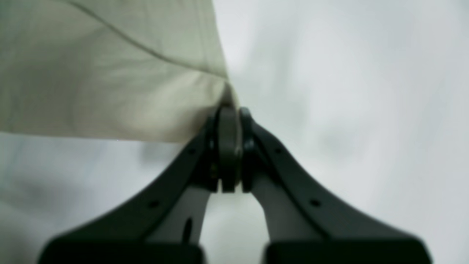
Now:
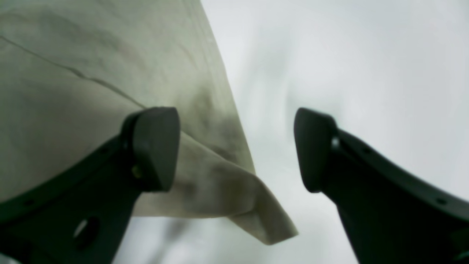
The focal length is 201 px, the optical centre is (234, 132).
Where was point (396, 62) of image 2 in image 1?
[373, 40]
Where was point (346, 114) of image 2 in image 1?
[313, 93]
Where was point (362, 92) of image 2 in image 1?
[333, 71]
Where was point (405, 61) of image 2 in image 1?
[382, 40]
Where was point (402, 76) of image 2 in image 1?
[378, 56]
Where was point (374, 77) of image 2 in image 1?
[347, 55]
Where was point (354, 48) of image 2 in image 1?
[329, 21]
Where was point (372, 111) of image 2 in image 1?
[341, 92]
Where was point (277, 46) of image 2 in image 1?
[243, 11]
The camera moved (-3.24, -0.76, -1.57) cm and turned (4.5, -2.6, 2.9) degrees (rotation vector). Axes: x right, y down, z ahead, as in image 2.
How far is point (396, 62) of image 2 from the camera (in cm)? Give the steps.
Match in image 1: (373, 40)
Lens distortion: small
Without the rotation = (373, 40) rotated by (-4.5, 2.6, -2.9) degrees = (377, 49)
Shift in x = 377 − 396 = -19 px
Pixels from centre = 377 − 234 = 143 px
Depth = (focal length × move right − pixels from centre × move ahead) / shift = (201 × (-3.24) − 143 × (-1.57)) / (-19) = (-651.24 − (-224.51)) / (-19) = -426.73 / (-19) = 22.5 cm
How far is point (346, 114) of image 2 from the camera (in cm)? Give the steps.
Match in image 1: (313, 93)
Lens distortion: small
Without the rotation = (313, 93) rotated by (-4.5, 2.6, -2.9) degrees = (321, 104)
Shift in x = 321 − 346 = -25 px
Pixels from centre = 321 − 234 = 87 px
Depth = (focal length × move right − pixels from centre × move ahead) / shift = (201 × (-3.24) − 87 × (-1.57)) / (-25) = (-651.24 − (-136.59)) / (-25) = -514.65 / (-25) = 20.6 cm
